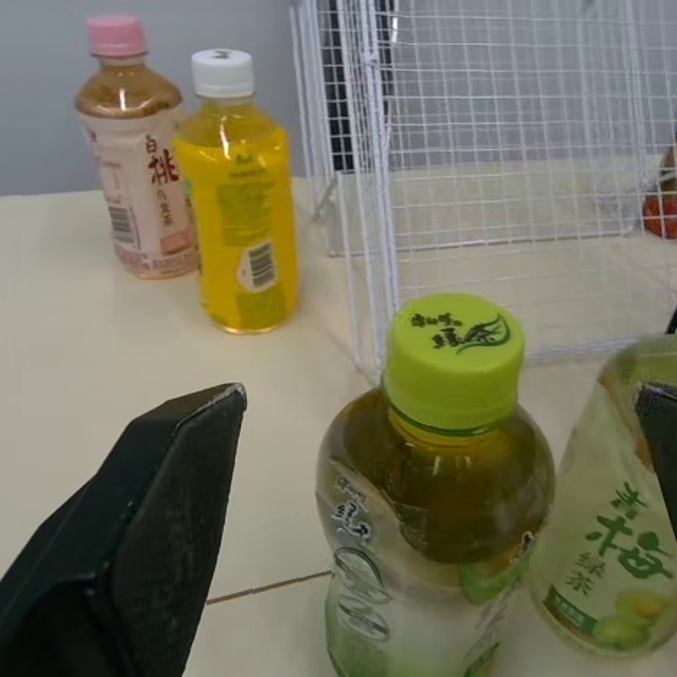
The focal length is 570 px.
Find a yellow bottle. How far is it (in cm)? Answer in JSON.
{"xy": [236, 201], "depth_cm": 30.3}
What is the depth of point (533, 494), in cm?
14.0
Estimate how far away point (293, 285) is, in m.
0.365
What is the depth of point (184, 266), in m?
0.403
